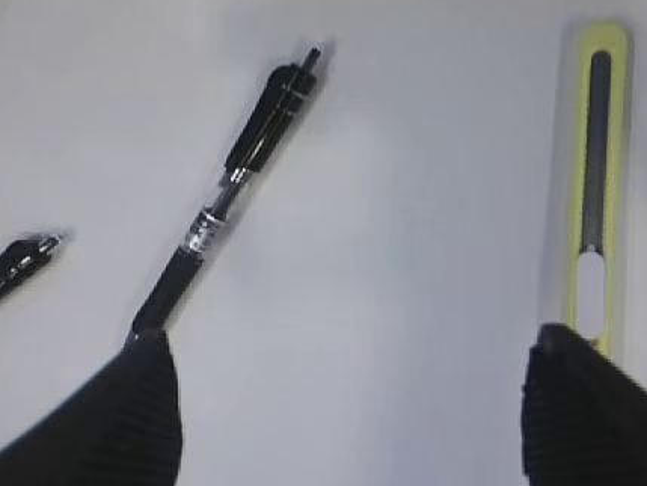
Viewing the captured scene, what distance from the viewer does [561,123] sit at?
250 mm

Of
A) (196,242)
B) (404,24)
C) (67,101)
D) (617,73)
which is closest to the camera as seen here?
(617,73)

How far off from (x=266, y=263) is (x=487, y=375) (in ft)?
0.307

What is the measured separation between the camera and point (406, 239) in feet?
0.894

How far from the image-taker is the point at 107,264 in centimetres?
31.4

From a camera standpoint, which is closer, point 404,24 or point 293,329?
point 404,24

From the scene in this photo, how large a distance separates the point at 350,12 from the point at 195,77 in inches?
2.67

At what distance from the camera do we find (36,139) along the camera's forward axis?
318 millimetres

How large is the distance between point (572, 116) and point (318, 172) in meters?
0.094

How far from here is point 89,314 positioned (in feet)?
1.049

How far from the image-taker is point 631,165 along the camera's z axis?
245 mm

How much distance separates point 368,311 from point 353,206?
4.0cm

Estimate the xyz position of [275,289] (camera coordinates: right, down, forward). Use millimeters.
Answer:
(-19, 18, 291)

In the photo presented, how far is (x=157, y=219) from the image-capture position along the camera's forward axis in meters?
0.304

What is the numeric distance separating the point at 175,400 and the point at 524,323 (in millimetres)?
171

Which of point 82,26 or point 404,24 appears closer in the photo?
point 404,24

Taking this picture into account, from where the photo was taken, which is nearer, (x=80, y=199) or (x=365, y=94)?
(x=365, y=94)

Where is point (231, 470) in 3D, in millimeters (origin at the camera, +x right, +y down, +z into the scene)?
(-37, 91, 307)

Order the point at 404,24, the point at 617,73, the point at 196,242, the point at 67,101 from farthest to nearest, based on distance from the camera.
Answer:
the point at 67,101, the point at 196,242, the point at 404,24, the point at 617,73

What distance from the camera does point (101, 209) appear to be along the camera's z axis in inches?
12.29

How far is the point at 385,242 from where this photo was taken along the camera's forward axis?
27.5 cm

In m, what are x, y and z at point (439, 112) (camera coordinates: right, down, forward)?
(0.042, -0.047, 0.263)

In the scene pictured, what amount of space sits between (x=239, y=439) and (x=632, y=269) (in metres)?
0.164
